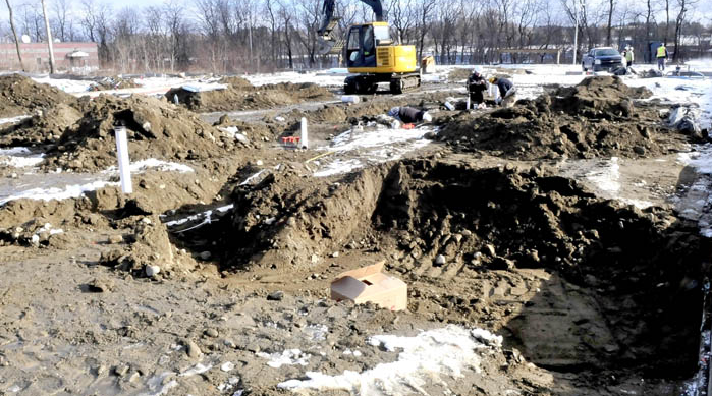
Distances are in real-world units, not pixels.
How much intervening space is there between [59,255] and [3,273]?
1.93 feet

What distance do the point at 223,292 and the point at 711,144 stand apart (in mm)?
10493

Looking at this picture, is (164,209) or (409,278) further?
(164,209)

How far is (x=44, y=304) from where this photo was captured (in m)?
4.64

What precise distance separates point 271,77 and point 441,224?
89.8ft

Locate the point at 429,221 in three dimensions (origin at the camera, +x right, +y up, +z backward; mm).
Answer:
(980, -311, -7258)

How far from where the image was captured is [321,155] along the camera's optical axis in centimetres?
1097

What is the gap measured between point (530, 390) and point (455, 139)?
317 inches

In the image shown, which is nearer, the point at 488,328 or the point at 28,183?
the point at 488,328

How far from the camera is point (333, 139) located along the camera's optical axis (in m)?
12.8

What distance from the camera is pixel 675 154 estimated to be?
10120 millimetres

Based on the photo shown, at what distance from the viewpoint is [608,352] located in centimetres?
479

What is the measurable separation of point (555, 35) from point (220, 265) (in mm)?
55772

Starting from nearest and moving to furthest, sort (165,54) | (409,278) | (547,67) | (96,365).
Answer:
(96,365) < (409,278) < (547,67) < (165,54)

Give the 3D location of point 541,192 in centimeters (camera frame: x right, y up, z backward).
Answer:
(246, 7, -718)

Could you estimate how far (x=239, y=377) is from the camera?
3502mm

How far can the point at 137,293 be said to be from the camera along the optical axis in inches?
191

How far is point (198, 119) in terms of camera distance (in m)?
11.9

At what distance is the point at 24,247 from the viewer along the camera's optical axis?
6088 mm

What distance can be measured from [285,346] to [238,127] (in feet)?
32.8

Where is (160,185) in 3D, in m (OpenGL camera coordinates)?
(-3.06, 0.19, -8.61)

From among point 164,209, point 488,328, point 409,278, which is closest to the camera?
point 488,328

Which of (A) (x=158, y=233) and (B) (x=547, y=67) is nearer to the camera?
(A) (x=158, y=233)
